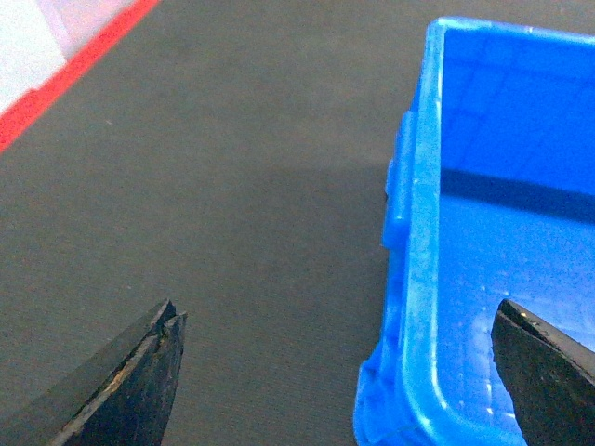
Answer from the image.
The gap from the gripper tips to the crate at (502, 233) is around 35.5 cm.
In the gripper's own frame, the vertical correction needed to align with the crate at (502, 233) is 13.2 cm down.
